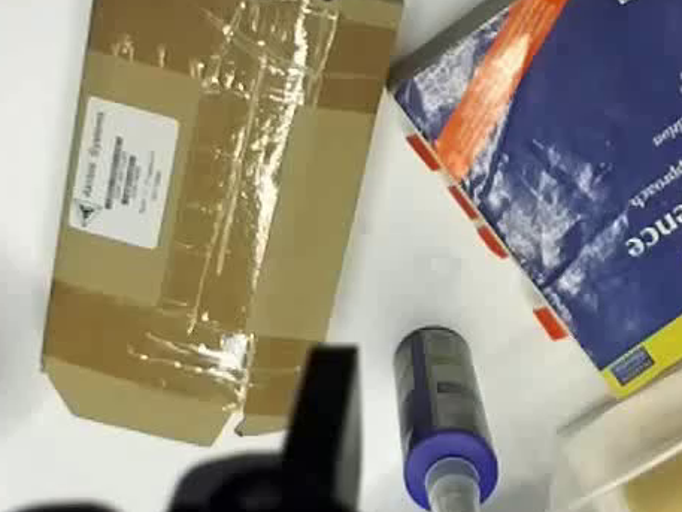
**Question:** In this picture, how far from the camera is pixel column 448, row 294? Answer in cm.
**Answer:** 69.2 cm from the camera.

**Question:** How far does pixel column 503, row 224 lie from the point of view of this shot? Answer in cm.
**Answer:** About 63.1 cm from the camera.

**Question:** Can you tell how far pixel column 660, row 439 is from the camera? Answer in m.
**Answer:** Close to 0.710 m.

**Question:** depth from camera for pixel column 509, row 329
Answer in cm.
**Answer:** About 70.2 cm from the camera.

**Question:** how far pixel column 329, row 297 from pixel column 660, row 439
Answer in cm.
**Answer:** The distance is about 25.3 cm.

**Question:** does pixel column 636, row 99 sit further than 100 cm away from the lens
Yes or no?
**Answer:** No.

